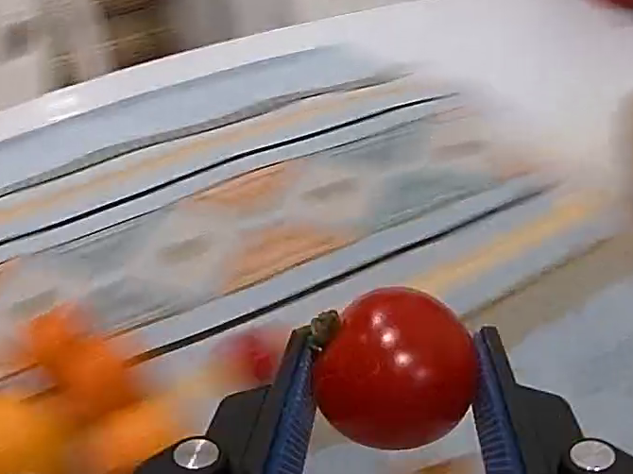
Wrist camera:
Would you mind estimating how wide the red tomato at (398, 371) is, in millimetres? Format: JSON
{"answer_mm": 29}
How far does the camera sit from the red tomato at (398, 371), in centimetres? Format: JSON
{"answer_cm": 10.2}
